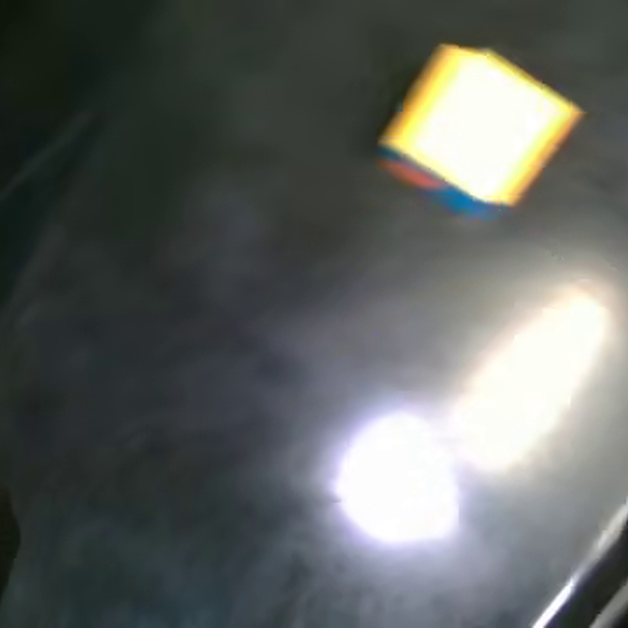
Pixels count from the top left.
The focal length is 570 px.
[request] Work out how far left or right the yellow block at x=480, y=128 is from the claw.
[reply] Around 0.076m to the right.
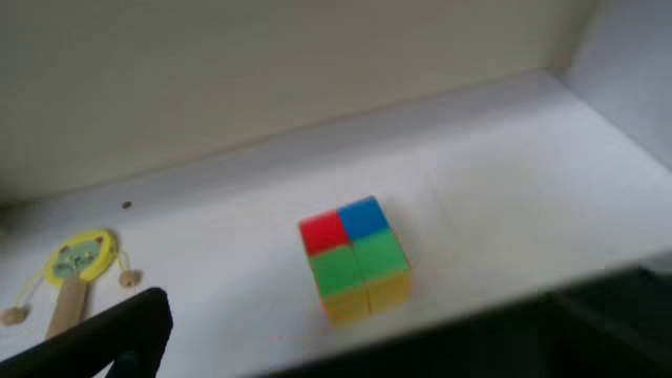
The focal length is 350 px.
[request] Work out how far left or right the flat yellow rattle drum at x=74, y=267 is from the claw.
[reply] Around 0.202m to the left.
